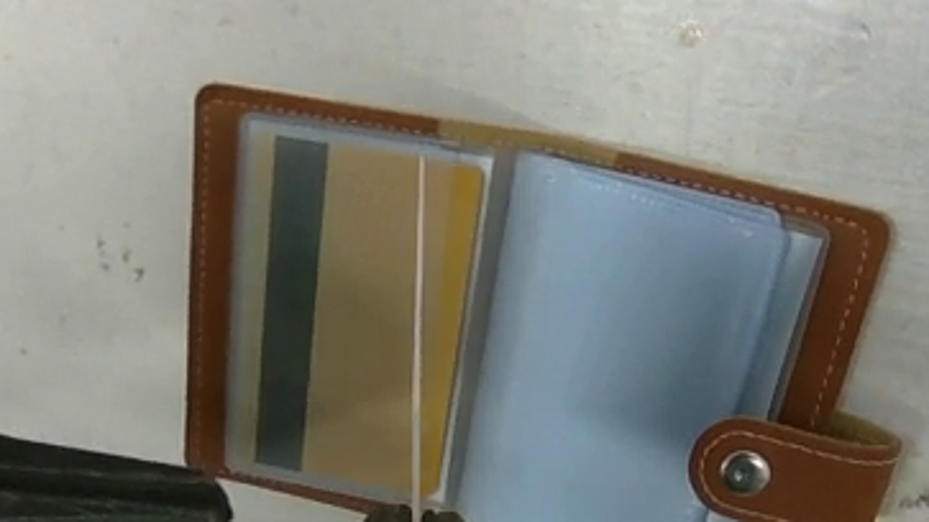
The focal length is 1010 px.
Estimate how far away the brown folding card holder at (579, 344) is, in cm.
23.2
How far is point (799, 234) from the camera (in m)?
0.197
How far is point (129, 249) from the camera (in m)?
0.316
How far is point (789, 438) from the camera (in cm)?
19.4
